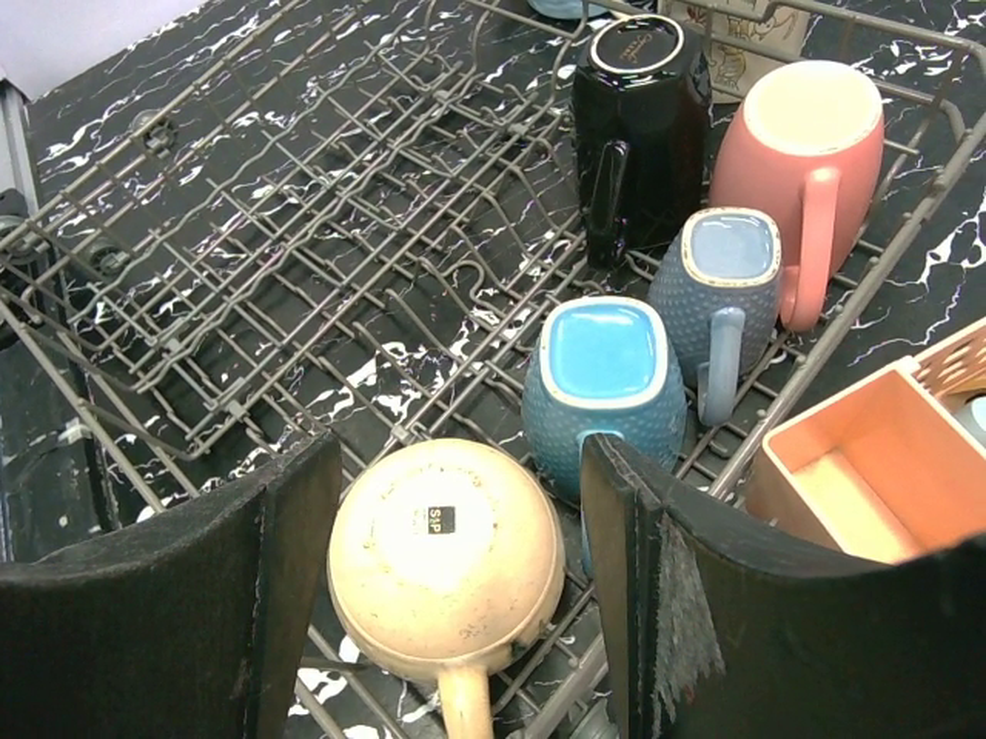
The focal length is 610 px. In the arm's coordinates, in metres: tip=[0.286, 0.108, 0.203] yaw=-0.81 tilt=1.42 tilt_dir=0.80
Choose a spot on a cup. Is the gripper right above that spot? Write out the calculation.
Cup: pixel (803, 145)
Spot straight below the gripper: (523, 544)
Gap right in the image ≈ 0.135 m
Gap up in the image ≈ 0.160 m
Image right, in the arm's axes = (cos(yaw), sin(yaw)) = (cos(-0.81), sin(-0.81)) = (0.689, -0.724)
Image up, in the arm's axes = (-sin(yaw), cos(yaw)) = (0.724, 0.689)
Move = gap right × image right + gap up × image up = 0.135 × (0.689, -0.724) + 0.160 × (0.724, 0.689) = (0.209, 0.012) m
Target = tip + move = (0.286, 0.108) + (0.209, 0.012) = (0.495, 0.120) m
Length of the move = √(0.209² + 0.012²) = 0.209 m
Lined up (within 0.02 m)? 0.209 ≥ 0.02, so no
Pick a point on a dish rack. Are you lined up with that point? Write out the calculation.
Dish rack: pixel (333, 242)
Spot straight below the gripper: (523, 544)
Gap right in the image ≈ -0.150 m
Gap up in the image ≈ 0.260 m
Image right, in the arm's axes = (cos(yaw), sin(yaw)) = (cos(-0.81), sin(-0.81)) = (0.689, -0.724)
Image up, in the arm's axes = (-sin(yaw), cos(yaw)) = (0.724, 0.689)
Move = gap right × image right + gap up × image up = -0.150 × (0.689, -0.724) + 0.260 × (0.724, 0.689) = (0.085, 0.288) m
Target = tip + move = (0.286, 0.108) + (0.085, 0.288) = (0.371, 0.396) m
Length of the move = √(0.085² + 0.288²) = 0.300 m
Lined up (within 0.02 m)? 0.300 ≥ 0.02, so no
